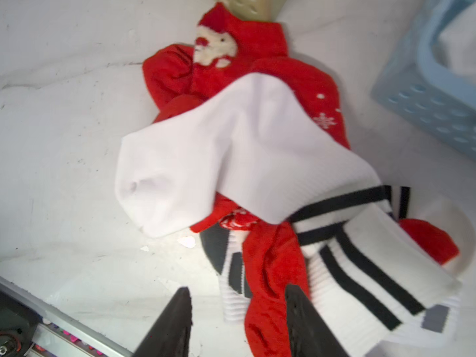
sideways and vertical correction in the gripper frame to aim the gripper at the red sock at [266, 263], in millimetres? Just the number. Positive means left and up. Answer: -23, -50
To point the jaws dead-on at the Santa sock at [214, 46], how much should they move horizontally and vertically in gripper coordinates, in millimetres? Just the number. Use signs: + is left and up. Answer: +21, +92
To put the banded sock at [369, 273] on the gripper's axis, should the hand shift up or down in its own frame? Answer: down
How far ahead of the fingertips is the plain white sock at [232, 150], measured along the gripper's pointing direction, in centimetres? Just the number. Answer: 8.9
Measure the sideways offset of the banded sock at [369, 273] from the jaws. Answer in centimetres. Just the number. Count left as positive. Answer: -8.8
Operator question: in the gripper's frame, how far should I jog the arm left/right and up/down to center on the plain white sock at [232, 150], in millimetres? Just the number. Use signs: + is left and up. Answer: +4, +28
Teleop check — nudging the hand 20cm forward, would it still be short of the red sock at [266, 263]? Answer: No.
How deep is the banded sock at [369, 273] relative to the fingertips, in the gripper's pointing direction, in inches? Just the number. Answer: 1.7
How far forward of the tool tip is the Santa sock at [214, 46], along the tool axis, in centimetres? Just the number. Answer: 15.8
